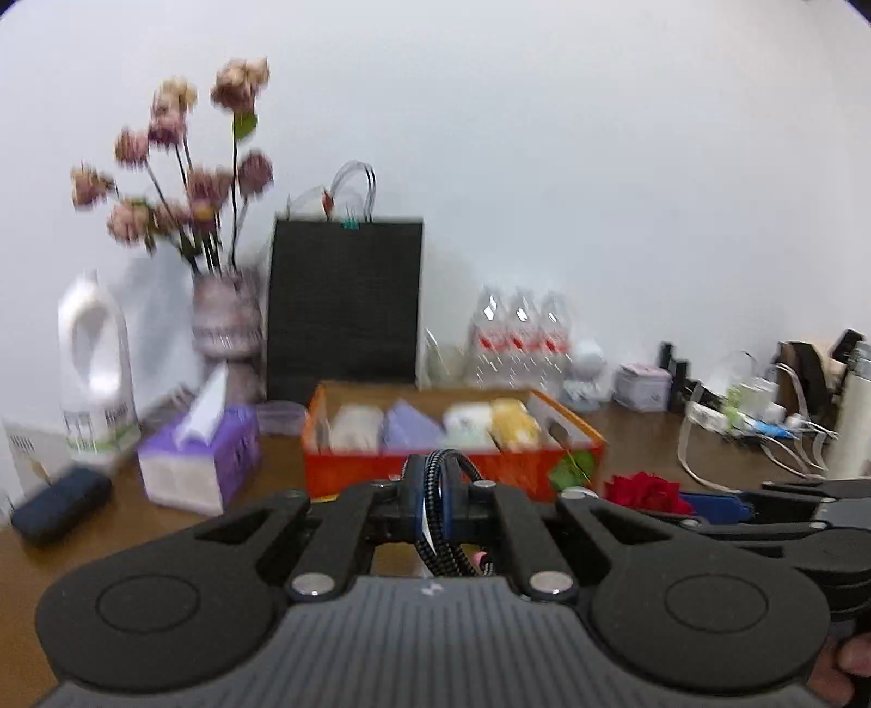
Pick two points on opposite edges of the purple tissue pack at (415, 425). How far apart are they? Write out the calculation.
Physical span: about 7.7 cm
Endpoints: (382, 425), (438, 425)
Span in pixels = 438 - 382 = 56 px
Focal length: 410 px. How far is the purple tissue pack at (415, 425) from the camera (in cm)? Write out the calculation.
Distance from the camera = focal length * physical span / span in pixels = 410 * 7.7 / 56 = 56.4 cm
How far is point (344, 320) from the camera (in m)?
0.638
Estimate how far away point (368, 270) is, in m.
0.630
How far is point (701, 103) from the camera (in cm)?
70.7
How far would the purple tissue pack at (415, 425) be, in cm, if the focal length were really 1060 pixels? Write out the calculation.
Distance from the camera = focal length * physical span / span in pixels = 1060 * 7.7 / 56 = 145.8 cm
